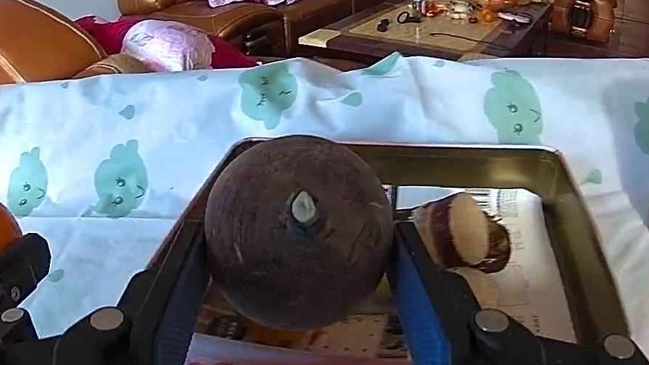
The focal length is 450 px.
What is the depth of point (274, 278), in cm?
9.9
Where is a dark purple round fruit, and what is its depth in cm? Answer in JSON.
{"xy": [300, 242], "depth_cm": 9.8}
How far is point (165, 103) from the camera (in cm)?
33.1
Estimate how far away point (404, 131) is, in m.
0.294
